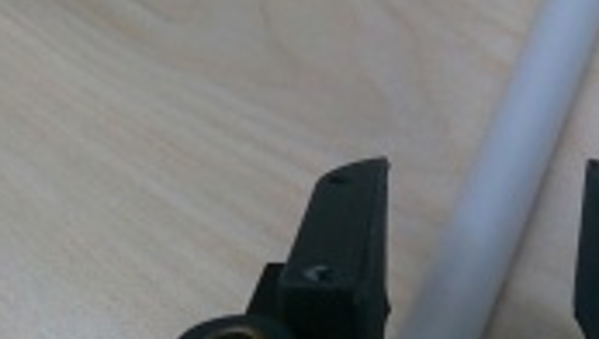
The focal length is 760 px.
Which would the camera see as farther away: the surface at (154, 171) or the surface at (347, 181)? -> surface at (154, 171)
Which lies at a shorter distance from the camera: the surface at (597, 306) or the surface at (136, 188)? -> surface at (597, 306)
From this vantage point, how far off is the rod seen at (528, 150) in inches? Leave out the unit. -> 5.1
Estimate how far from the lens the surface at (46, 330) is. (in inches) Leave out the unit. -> 5.4
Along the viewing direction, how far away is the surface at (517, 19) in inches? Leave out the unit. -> 5.8
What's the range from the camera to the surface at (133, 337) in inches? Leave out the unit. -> 5.2
